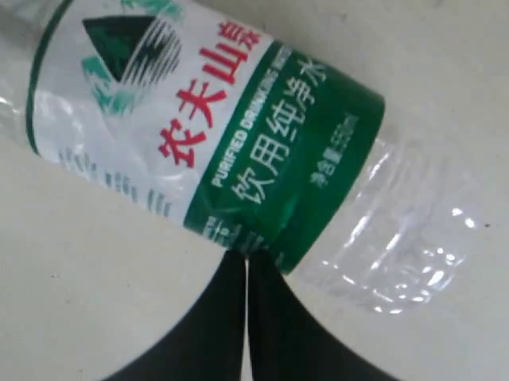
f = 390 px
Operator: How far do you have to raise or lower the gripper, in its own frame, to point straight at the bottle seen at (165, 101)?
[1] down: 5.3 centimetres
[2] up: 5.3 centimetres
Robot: 2
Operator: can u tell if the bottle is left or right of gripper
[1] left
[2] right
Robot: 1
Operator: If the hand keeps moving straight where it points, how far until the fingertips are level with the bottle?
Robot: 1.1 centimetres
